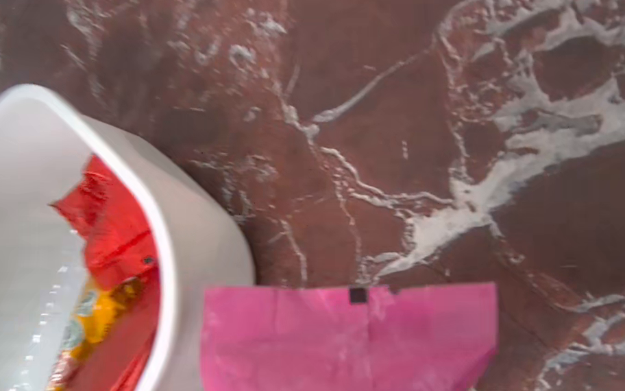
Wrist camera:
Input: Which is more close to camera, the pink tea bag near (330, 385) or pixel (404, 258)? Tell me briefly.
Output: I'd say the pink tea bag near (330, 385).
Input: How big is the depth gap between pixel (94, 27) and pixel (319, 118)? A rough figure will do. Tell me briefly.
Output: Looks like 10cm.
Input: Camera distance of pixel (602, 322)? A rough figure will do. Tell me briefly.
Output: I'd say 15cm.
Input: Pixel (30, 171) further away than pixel (291, 102)?
Output: yes
Input: the camera and pixel (91, 104) less than 20cm apart?
Output: no
